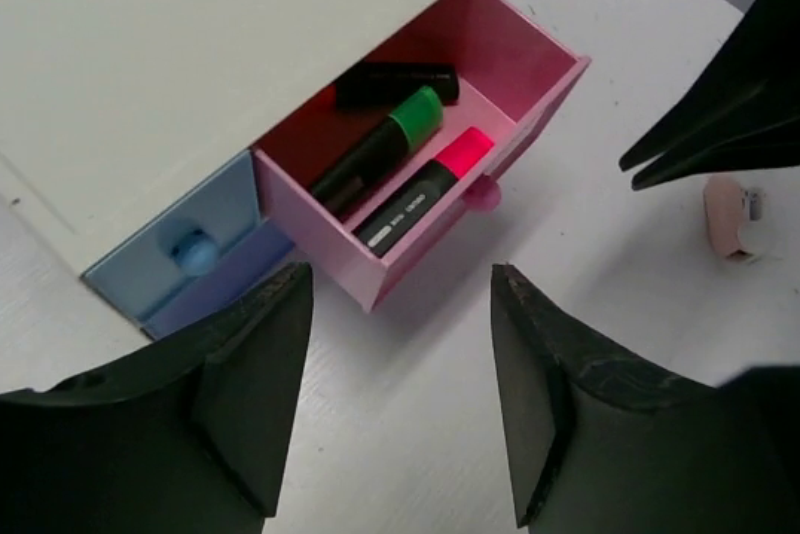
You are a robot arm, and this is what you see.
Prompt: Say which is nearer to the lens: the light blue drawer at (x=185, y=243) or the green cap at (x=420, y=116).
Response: I'd say the light blue drawer.

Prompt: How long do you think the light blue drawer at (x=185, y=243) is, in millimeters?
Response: I'd say 73 millimeters.

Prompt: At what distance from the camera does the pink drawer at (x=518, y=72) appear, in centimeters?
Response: Approximately 32 centimeters.

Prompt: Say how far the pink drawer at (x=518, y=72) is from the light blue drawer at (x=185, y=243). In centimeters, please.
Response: roughly 19 centimeters

